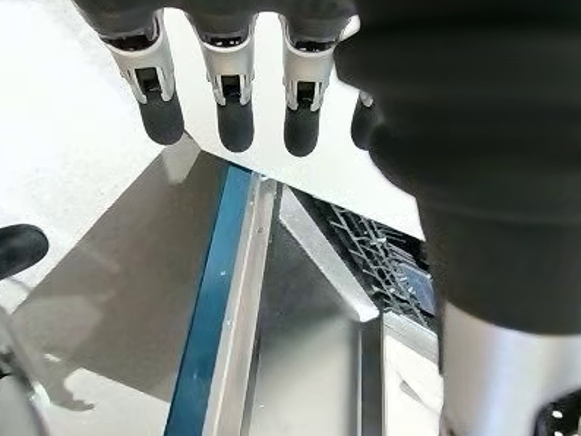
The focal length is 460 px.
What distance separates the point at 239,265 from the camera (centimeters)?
Looks like 55.6 centimeters.
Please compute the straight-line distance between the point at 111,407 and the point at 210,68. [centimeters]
My estimate is 85.8 centimeters.
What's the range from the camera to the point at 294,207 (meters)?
Roughly 0.671 meters from the viewpoint.
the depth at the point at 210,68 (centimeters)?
Roughly 15.8 centimeters from the viewpoint.
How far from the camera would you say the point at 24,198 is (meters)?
Looks like 0.634 meters.
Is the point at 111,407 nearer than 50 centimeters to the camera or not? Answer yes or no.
no
